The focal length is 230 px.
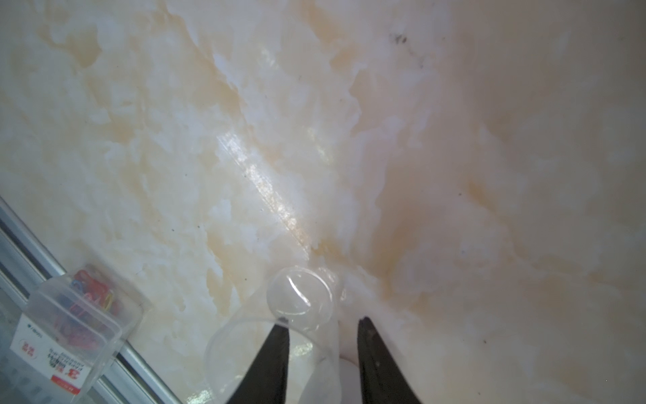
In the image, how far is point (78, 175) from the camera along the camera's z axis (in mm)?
131

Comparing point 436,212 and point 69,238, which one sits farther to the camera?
point 69,238

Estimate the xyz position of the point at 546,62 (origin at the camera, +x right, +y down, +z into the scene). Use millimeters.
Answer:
(84, -49, 85)

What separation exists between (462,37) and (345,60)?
0.148 ft

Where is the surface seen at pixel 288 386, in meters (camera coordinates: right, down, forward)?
(-0.021, 0.110, 0.145)

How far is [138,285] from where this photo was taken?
5.72 inches

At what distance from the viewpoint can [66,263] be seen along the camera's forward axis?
0.15 m

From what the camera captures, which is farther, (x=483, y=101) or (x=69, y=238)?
(x=69, y=238)

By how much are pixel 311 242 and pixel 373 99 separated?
0.230 feet

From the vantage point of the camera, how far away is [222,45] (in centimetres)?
10.1

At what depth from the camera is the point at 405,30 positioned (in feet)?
0.29

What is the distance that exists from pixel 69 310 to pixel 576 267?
0.857 feet

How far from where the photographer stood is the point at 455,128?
0.10 m

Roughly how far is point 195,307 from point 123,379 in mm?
97

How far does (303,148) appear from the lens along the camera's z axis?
0.11 metres

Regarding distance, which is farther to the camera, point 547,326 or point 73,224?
point 73,224

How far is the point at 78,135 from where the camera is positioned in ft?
0.41

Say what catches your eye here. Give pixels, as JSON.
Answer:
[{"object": "tiny glass dish", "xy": [300, 300]}]
